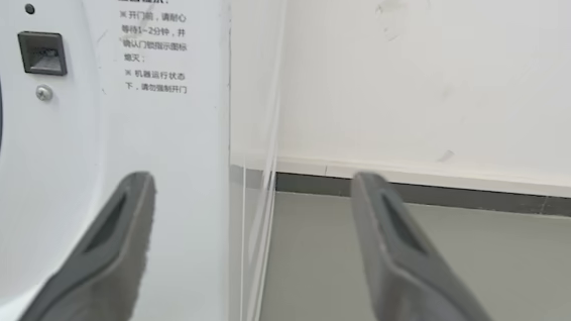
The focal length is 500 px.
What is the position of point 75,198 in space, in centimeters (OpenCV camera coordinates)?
(-12.5, 2.2, 28.7)

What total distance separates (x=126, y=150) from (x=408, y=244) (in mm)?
188

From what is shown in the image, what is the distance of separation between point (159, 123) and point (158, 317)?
0.142m

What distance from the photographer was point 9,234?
1.035ft

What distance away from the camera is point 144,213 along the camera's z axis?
0.099 m

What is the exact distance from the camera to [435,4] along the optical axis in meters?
0.795

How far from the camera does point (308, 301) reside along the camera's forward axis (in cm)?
75.6

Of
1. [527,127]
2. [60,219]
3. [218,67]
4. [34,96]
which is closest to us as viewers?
[218,67]

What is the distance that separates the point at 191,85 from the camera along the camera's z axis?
22.7 cm

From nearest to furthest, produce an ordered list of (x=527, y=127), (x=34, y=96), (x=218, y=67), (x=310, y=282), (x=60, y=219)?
(x=218, y=67)
(x=34, y=96)
(x=60, y=219)
(x=310, y=282)
(x=527, y=127)

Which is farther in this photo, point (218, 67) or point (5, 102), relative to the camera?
point (5, 102)

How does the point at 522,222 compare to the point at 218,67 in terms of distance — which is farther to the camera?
the point at 522,222

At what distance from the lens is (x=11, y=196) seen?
11.76 inches

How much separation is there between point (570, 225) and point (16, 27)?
98.4 cm

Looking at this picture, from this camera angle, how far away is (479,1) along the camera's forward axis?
0.787m

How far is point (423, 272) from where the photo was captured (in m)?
0.085

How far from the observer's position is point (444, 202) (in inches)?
38.40

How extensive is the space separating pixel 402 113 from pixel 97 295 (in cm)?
85.8

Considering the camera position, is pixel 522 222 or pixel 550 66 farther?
pixel 522 222

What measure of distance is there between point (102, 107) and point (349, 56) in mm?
661

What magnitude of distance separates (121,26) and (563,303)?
80.0cm

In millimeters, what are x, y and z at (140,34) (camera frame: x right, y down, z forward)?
(-64, -56, 216)

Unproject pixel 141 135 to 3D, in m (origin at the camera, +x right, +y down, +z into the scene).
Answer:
(-0.072, -0.013, 0.243)
